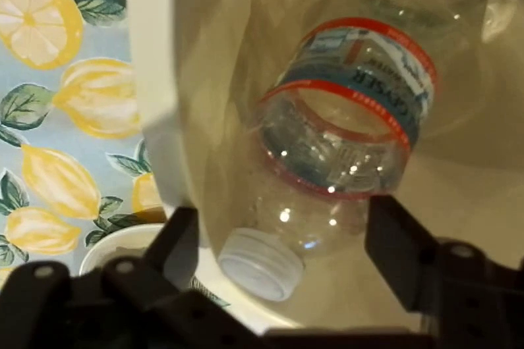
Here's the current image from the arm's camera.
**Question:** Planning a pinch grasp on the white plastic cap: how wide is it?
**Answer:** 2.9 cm

